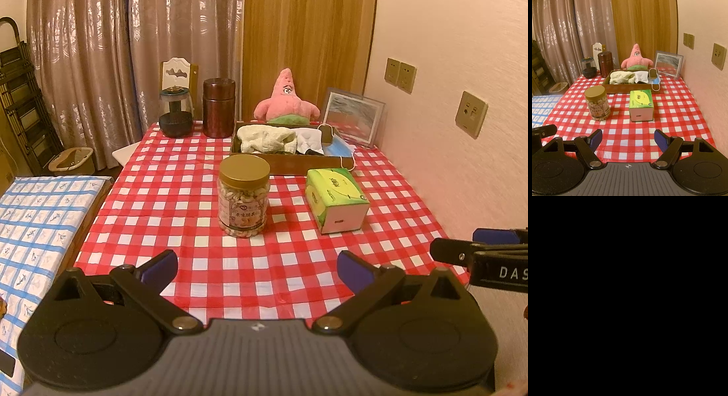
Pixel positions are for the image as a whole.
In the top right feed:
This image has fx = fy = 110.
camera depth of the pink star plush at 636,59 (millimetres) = 784
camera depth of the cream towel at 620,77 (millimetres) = 665
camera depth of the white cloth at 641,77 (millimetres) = 688
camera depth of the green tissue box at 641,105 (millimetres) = 433
